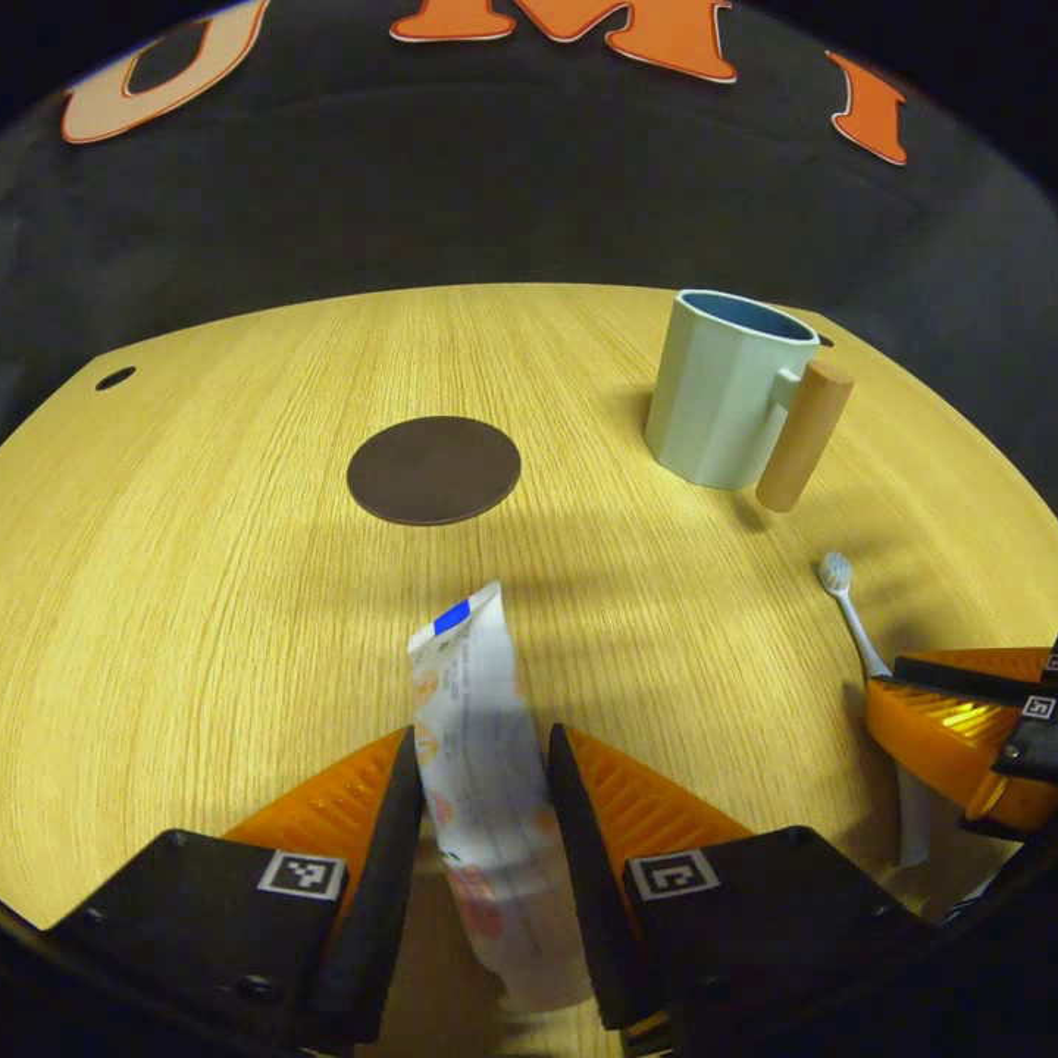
1. Not the length, the width: how wide is the dark round coaster? Roughly is fine.
9 cm.
2. Camera distance of the dark round coaster? Roughly is fine.
24 cm.
3. what is distance of the light wooden desktop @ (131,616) to the camera
Roughly is fine.
18 cm.
